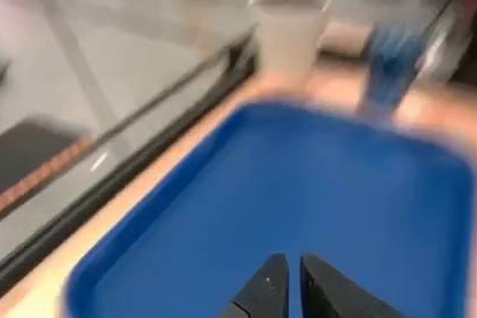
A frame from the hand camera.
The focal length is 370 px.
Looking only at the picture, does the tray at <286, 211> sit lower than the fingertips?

no

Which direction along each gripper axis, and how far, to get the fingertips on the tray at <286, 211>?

0.4 inches to the right, 3.7 inches down, 11.4 inches forward

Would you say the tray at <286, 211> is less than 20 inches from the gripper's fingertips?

yes

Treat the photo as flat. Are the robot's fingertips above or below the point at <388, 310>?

above

